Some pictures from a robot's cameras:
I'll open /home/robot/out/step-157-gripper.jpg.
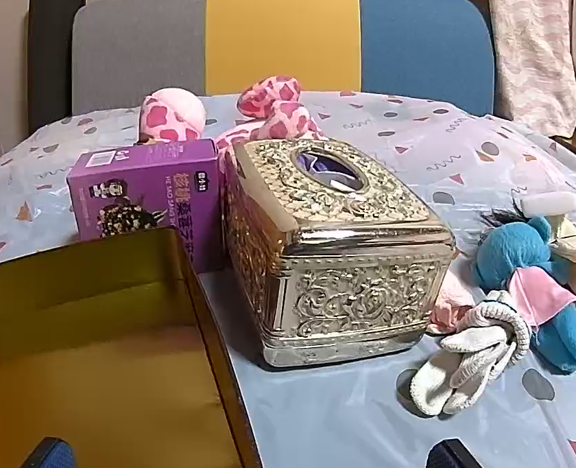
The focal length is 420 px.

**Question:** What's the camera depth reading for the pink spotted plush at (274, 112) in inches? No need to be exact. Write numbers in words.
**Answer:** Fourteen inches.

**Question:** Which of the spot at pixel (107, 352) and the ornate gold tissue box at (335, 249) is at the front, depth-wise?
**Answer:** The ornate gold tissue box at (335, 249).

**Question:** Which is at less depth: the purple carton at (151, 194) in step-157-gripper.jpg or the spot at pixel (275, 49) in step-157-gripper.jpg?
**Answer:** The purple carton at (151, 194) in step-157-gripper.jpg.

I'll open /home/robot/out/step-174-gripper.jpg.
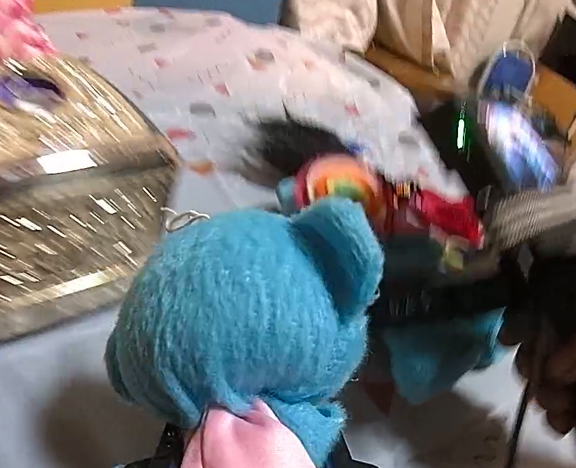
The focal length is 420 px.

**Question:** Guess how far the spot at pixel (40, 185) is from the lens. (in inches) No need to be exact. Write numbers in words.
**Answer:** Six inches.

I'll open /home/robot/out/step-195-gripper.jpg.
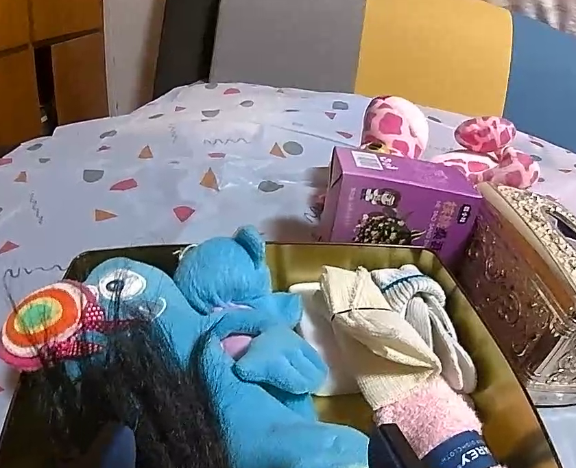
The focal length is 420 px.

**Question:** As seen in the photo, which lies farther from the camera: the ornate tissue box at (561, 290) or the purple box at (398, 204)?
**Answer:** The purple box.

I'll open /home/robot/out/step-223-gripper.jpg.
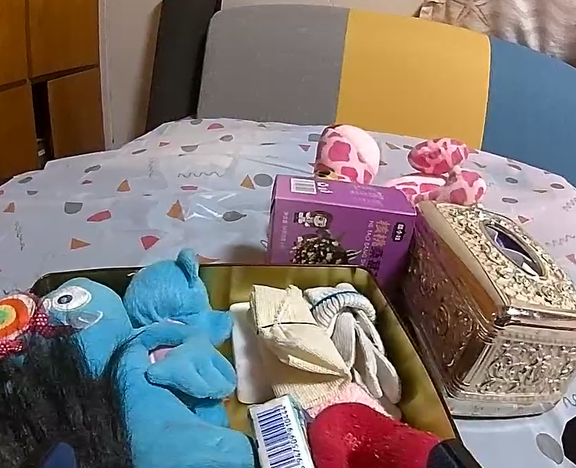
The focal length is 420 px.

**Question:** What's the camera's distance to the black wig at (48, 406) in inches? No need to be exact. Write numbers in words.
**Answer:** Six inches.

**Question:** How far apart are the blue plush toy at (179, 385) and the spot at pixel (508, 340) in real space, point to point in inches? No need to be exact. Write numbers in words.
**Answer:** Eight inches.

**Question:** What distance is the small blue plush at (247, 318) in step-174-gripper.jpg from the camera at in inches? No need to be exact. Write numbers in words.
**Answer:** Four inches.

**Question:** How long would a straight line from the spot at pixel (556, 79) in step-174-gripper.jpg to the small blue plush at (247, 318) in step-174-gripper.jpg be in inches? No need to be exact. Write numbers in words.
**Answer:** Ninety-three inches.

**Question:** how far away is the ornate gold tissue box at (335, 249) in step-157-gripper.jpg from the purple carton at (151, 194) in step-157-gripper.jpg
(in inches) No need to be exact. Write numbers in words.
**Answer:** Six inches.

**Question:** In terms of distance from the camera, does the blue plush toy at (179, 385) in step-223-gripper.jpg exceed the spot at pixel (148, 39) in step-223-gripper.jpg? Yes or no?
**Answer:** No.

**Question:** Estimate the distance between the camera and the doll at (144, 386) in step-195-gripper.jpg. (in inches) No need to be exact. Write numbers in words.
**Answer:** Six inches.

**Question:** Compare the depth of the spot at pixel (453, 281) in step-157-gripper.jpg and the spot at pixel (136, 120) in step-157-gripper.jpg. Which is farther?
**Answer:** The spot at pixel (136, 120) in step-157-gripper.jpg.

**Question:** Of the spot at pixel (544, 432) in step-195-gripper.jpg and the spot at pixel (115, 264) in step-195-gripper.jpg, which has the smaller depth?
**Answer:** The spot at pixel (544, 432) in step-195-gripper.jpg.

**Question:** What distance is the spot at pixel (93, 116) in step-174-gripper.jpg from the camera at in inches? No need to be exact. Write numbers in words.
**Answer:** Seven inches.

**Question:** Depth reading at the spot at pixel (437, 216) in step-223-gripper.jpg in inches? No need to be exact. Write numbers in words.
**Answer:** Thirteen inches.

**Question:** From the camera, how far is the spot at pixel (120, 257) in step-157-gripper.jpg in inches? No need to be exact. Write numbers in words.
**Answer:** Twelve inches.

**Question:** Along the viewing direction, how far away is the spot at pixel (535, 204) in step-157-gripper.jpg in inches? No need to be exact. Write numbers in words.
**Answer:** Fourteen inches.

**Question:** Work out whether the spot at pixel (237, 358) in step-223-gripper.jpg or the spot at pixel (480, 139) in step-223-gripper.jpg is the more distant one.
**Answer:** The spot at pixel (480, 139) in step-223-gripper.jpg.

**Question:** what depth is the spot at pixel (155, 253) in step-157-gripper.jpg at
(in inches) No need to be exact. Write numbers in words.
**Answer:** Thirteen inches.

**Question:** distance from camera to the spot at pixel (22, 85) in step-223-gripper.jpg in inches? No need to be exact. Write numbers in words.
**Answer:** Forty inches.

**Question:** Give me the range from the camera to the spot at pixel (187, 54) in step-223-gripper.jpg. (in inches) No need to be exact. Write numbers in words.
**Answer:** Forty-five inches.

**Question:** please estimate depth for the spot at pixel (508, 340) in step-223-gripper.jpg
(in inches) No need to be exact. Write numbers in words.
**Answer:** Nine inches.

